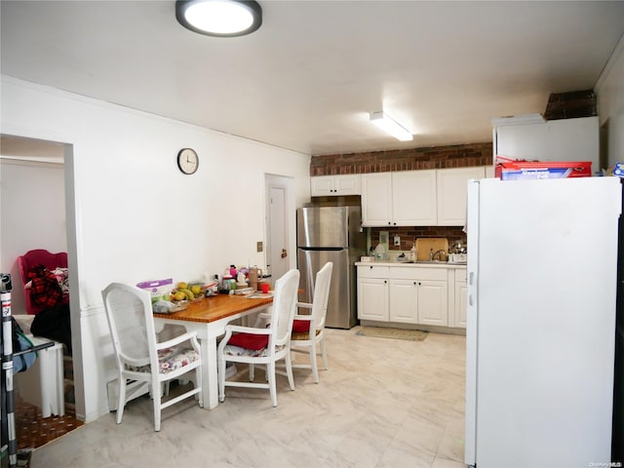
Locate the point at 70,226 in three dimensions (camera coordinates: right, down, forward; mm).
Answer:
(-1701, -52, 3070)

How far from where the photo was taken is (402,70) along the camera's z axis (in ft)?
8.73

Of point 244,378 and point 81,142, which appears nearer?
point 81,142

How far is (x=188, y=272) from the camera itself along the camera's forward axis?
13.1ft

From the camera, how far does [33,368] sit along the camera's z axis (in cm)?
332

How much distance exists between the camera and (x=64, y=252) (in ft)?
18.8

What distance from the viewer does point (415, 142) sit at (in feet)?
17.6

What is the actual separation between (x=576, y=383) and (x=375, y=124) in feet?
8.57

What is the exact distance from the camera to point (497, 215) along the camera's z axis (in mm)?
2301

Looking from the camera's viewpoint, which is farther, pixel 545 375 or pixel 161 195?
pixel 161 195

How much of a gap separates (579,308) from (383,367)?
2.27m

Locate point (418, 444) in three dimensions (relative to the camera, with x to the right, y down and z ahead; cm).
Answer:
(67, 133, 275)

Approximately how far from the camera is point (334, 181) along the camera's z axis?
612 cm

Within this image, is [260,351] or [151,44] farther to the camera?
[260,351]

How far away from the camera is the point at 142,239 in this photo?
3.54 metres

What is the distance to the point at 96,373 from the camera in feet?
10.5

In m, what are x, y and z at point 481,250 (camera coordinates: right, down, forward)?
(0.91, 0.09, 2.33)

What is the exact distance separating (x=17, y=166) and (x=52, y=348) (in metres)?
3.05

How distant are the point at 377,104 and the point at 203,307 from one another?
84.7 inches

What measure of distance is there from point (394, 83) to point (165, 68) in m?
1.46

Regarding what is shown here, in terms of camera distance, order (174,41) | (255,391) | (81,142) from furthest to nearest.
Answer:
1. (255,391)
2. (81,142)
3. (174,41)

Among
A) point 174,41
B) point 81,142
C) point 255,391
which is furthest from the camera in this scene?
point 255,391

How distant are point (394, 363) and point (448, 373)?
21.0 inches
